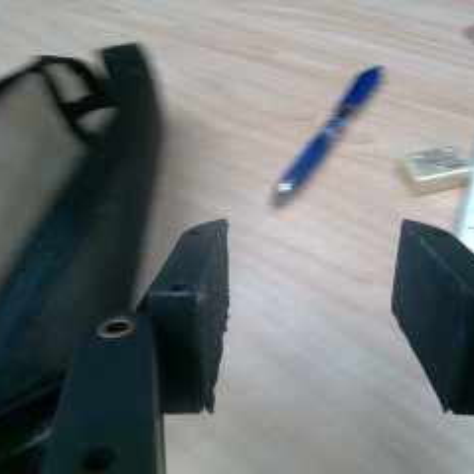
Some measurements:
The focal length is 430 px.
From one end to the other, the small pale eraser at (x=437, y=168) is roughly 0.03 m.
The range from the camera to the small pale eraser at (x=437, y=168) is 0.23 m.
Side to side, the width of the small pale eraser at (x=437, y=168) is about 0.02 m.
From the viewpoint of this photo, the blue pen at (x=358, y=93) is 0.28 m away.
